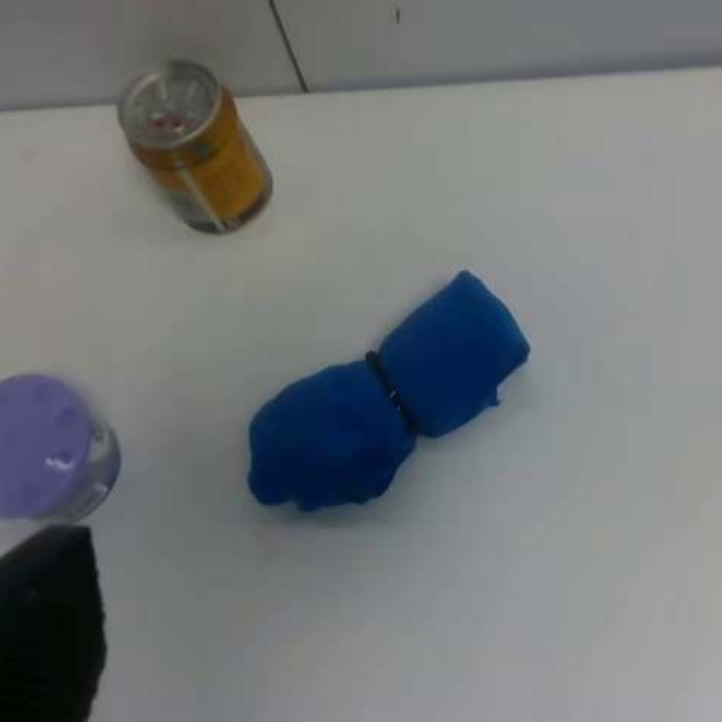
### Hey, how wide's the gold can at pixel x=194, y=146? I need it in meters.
Around 0.059 m

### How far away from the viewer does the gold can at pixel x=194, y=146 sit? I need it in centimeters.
Around 49.6 cm

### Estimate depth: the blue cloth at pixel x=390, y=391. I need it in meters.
Around 0.470 m

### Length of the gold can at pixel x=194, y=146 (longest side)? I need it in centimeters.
Around 10.2 cm

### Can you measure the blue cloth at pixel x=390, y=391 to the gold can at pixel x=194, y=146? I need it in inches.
Around 6.7 in

